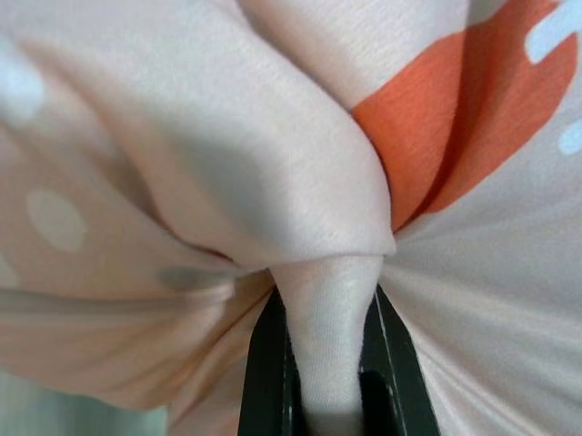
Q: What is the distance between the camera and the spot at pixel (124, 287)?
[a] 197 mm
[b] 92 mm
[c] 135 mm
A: b
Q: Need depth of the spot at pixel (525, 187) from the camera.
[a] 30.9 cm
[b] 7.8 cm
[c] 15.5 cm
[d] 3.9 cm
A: b
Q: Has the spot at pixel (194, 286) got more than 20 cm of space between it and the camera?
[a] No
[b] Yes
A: a
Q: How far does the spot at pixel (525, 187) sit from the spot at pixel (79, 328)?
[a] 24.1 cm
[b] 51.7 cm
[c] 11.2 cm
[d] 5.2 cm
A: c
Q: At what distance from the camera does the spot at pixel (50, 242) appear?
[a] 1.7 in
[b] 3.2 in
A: b
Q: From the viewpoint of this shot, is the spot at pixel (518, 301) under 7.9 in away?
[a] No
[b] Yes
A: b
